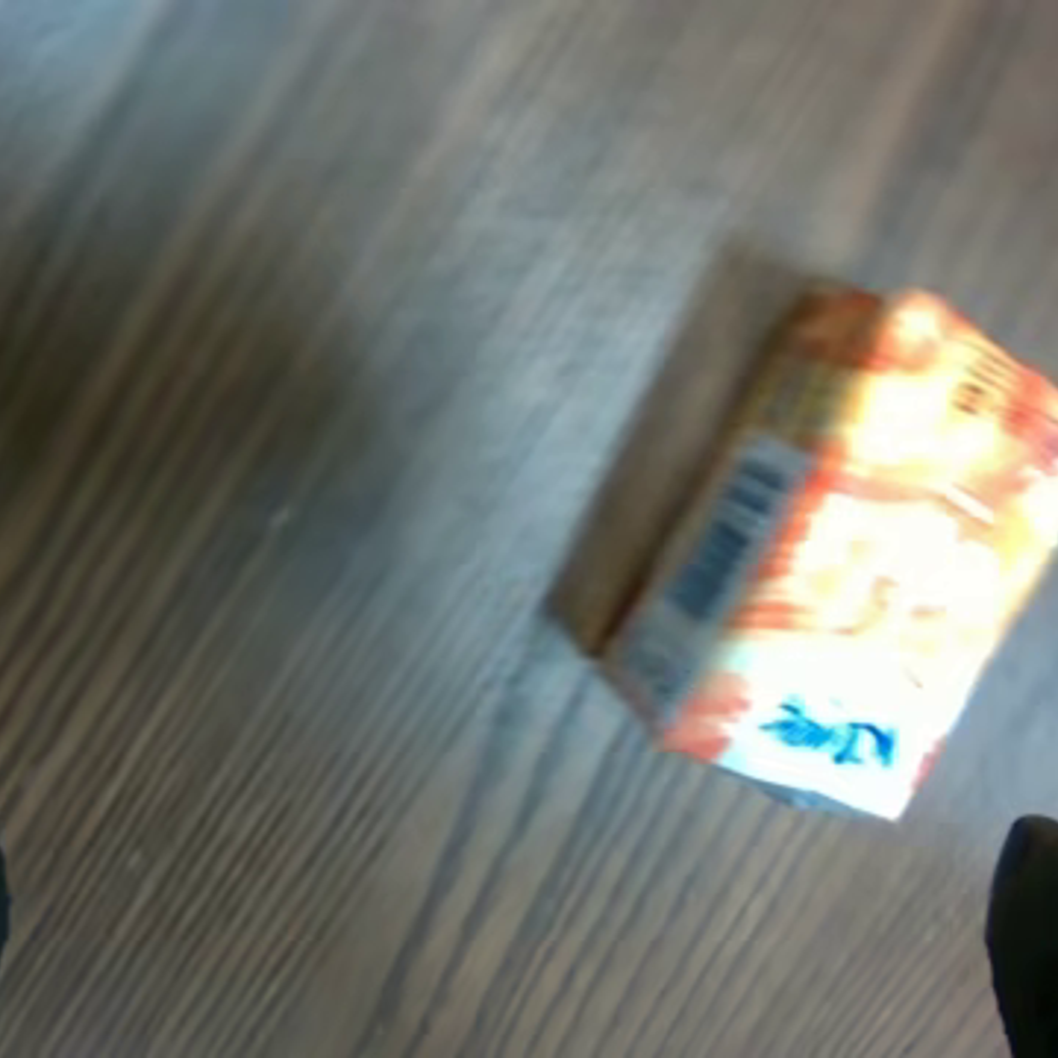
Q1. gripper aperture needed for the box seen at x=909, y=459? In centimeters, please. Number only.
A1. 5.3

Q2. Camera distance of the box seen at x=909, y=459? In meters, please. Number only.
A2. 0.133

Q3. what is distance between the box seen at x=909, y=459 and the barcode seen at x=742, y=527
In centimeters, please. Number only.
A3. 2.5

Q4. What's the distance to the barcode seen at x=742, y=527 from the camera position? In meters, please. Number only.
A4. 0.141

